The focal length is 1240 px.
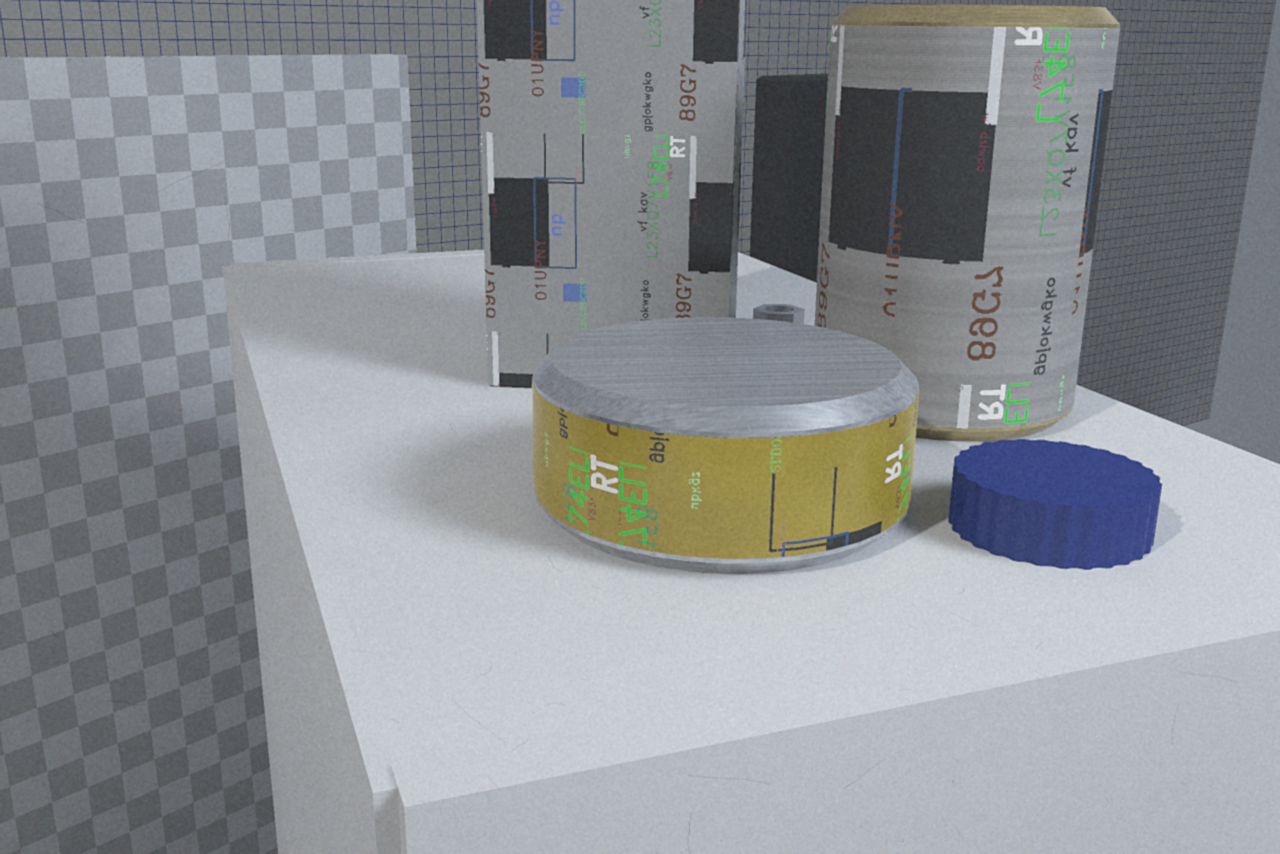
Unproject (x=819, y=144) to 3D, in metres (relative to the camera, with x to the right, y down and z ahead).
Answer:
(0.185, -0.291, 1.275)

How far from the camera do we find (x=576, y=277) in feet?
1.182

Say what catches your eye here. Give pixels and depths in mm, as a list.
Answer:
- cap [1054, 503]: 249 mm

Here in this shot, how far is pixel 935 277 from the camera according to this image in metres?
0.314

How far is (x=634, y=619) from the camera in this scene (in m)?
0.228

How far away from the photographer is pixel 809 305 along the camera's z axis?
1.606 feet

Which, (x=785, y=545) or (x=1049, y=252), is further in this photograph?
(x=1049, y=252)

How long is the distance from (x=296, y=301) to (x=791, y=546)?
30.4 cm

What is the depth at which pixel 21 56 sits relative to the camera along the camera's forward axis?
87.13 inches

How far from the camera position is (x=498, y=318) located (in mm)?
367

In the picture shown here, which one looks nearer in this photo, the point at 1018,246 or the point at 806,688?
the point at 806,688

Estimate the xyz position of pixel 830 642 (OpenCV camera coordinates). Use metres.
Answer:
(0.034, 0.038, 0.220)

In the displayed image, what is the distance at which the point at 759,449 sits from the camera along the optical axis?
0.773ft

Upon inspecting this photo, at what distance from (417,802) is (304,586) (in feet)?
0.336

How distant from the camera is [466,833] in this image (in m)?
0.177

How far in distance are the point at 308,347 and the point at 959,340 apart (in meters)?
0.219

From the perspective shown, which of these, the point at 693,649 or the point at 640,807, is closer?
the point at 640,807

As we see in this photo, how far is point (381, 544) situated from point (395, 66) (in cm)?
61.6
